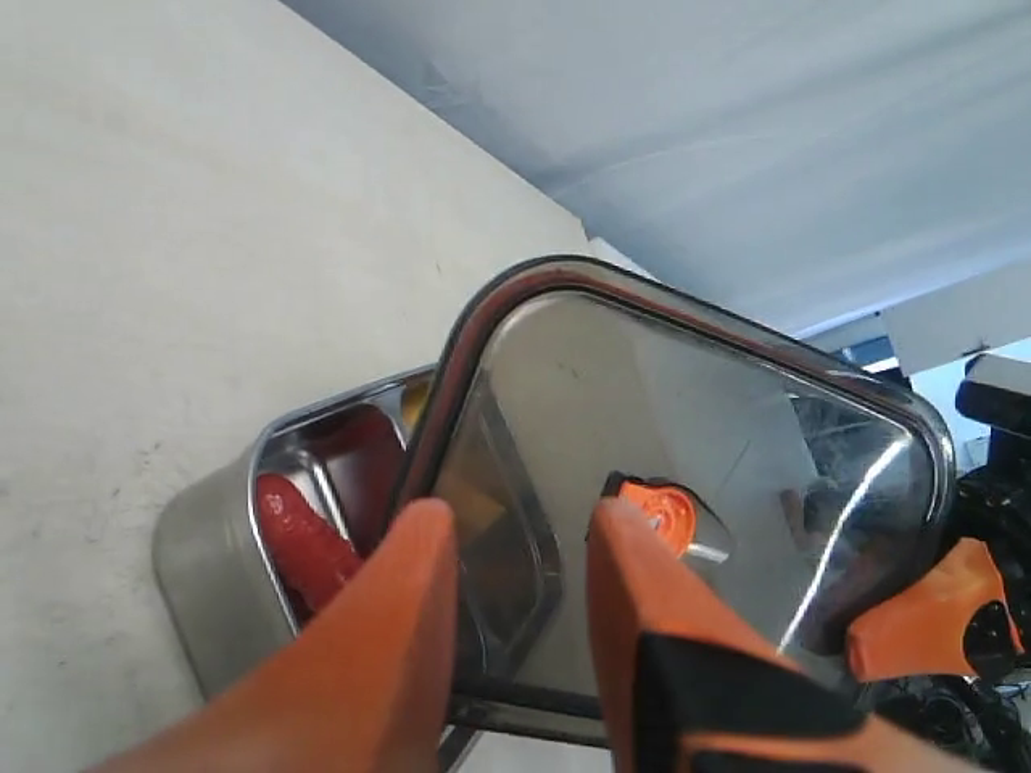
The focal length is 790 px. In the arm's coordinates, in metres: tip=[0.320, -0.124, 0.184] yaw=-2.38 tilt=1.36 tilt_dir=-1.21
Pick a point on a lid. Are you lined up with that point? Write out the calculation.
Lid: pixel (757, 419)
Spot straight below the gripper: left of the picture
Gap right in the picture ≈ 0.096 m
Gap up in the picture ≈ 0.085 m
Picture right, in the arm's axes = (cos(yaw), sin(yaw)) = (cos(-2.38), sin(-2.38)) = (-0.724, -0.690)
Picture up, in the arm's axes = (-sin(yaw), cos(yaw)) = (0.690, -0.724)
Move = gap right · picture right + gap up · picture up = 0.096 · (-0.724, -0.690) + 0.085 · (0.690, -0.724) = (-0.011, -0.128) m
Target = tip + move = (0.320, -0.124) + (-0.011, -0.128) = (0.309, -0.252) m
Distance to move = √((-0.011)² + (-0.128)²) = 0.128 m
Lined up (within 0.02 m)? 0.128 ≥ 0.02, so no
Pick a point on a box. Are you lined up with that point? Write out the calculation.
Box: pixel (211, 564)
Spot straight below the gripper: left of the picture
Gap right in the picture ≈ 0.071 m
Gap up in the picture ≈ 0.076 m
Picture right, in the arm's axes = (cos(yaw), sin(yaw)) = (cos(-2.38), sin(-2.38)) = (-0.724, -0.690)
Picture up, in the arm's axes = (-sin(yaw), cos(yaw)) = (0.690, -0.724)
Move = gap right · picture right + gap up · picture up = 0.071 · (-0.724, -0.690) + 0.076 · (0.690, -0.724) = (0.001, -0.104) m
Target = tip + move = (0.320, -0.124) + (0.001, -0.104) = (0.321, -0.228) m
Distance to move = √(0.001² + (-0.104)²) = 0.104 m
Lined up (within 0.02 m)? 0.104 ≥ 0.02, so no
